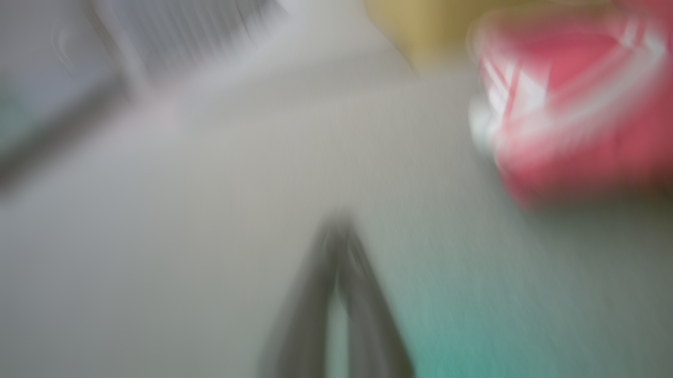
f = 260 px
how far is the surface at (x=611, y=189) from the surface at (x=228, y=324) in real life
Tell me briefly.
21.8 cm

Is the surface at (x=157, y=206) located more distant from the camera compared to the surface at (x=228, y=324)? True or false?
True

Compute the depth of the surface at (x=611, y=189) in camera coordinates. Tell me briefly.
Around 13.6 cm.

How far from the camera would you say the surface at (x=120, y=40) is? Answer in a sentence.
It's about 285.5 cm away.

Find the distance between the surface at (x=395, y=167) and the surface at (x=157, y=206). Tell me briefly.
19.3 cm or so.

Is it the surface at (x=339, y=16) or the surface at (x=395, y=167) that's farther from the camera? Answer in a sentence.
The more distant is the surface at (x=339, y=16).

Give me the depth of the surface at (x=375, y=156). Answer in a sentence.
I'd estimate 19.3 cm.

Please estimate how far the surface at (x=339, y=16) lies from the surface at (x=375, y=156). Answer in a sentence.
That's roughly 86.8 cm.

